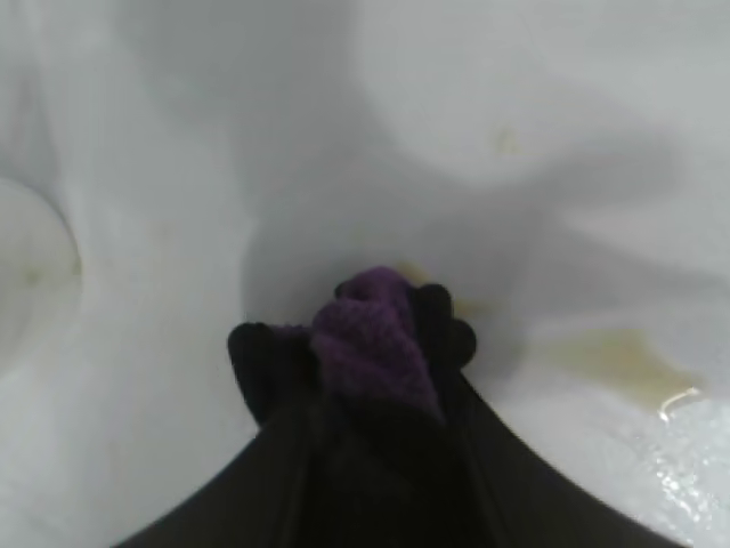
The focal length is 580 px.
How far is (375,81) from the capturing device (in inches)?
5.10

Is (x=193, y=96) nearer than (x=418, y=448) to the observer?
No

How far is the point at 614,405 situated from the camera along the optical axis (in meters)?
0.128

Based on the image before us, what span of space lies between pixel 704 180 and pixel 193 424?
5.18 inches

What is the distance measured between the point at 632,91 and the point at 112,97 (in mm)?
118

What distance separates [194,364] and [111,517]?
0.174 feet

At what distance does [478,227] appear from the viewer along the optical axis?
0.129 meters

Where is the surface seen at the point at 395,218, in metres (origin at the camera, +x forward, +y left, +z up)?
(0.133, -0.006, 0.010)

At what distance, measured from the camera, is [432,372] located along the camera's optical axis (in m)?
0.108

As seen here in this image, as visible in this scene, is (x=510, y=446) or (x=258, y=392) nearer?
(x=510, y=446)

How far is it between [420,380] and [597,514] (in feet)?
0.121

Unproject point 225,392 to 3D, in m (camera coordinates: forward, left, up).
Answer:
(0.149, 0.036, -0.033)

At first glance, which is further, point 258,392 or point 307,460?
point 258,392

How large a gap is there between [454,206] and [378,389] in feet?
0.161

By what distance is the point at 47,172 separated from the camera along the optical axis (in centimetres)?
15.1

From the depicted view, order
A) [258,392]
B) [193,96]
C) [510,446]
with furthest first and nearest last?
[193,96]
[258,392]
[510,446]

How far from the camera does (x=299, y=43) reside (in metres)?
0.132

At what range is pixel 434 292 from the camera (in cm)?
12.2

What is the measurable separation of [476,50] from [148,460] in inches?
5.18

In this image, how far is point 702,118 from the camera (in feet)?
0.382

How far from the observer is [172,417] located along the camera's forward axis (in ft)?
0.505

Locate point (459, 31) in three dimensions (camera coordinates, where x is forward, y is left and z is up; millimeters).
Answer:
(124, -19, 48)

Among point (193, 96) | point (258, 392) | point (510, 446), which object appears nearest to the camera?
point (510, 446)
